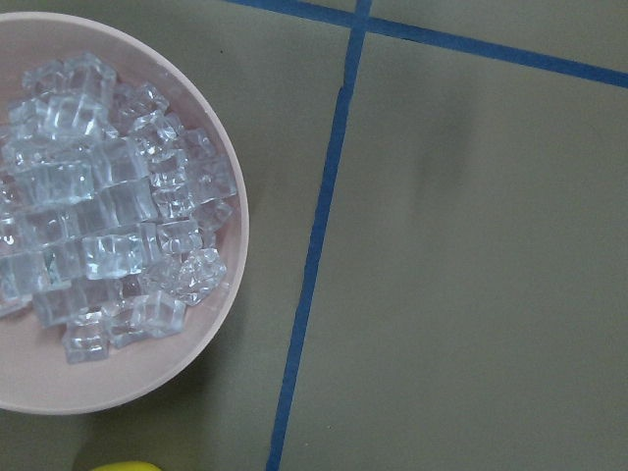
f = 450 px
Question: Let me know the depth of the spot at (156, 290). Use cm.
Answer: I'd estimate 27.9 cm.

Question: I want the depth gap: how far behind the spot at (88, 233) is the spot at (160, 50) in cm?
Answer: 4.2 cm farther.

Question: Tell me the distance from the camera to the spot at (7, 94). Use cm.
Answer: About 26.6 cm.

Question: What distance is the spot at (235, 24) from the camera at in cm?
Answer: Close to 30.8 cm.

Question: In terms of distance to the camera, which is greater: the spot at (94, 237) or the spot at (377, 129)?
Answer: I'd go with the spot at (377, 129).

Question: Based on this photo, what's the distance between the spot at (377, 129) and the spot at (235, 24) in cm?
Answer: approx 12.0 cm

